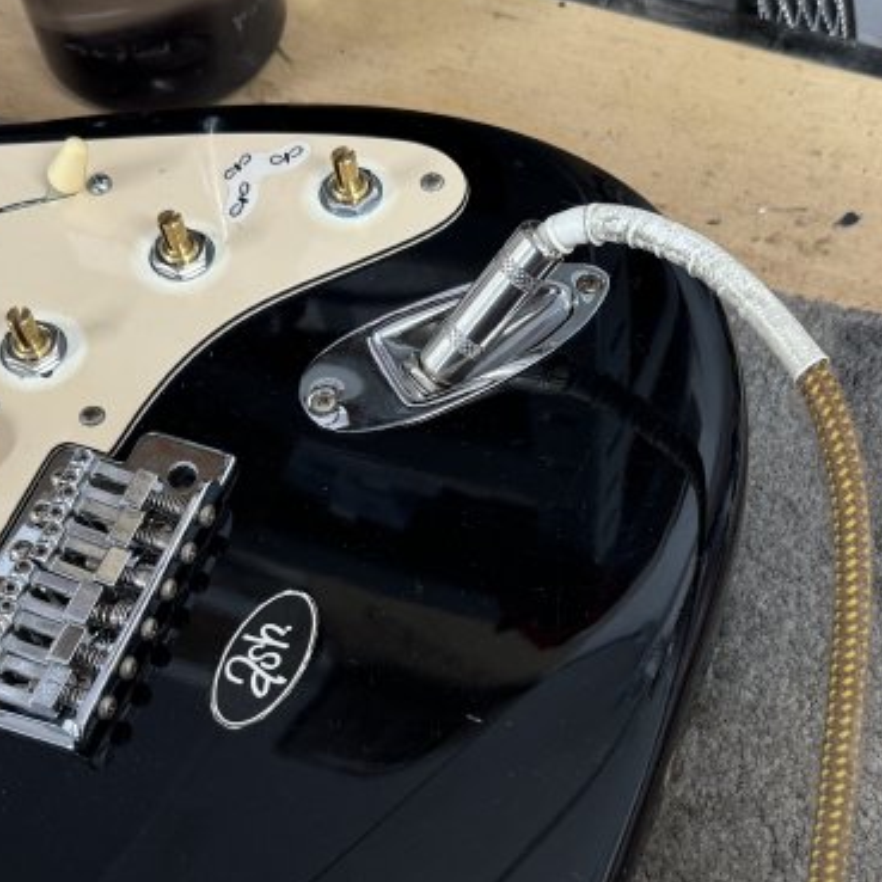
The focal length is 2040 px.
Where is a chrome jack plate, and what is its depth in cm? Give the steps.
Position in the image: (400, 338)
Edges: (302, 407), (605, 290)
Size in the image = √((605 - 302)² + (407 - 290)²) = 325 px
Physical size ≈ 7.8 cm
Depth = focal length · physical size / size in the image = 2040 · 7.8 / 325 = 49.0 cm
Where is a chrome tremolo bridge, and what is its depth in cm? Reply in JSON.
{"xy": [80, 589], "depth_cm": 46.4}
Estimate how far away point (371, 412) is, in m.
0.484
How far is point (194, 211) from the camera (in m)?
0.523
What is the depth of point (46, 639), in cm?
45.8
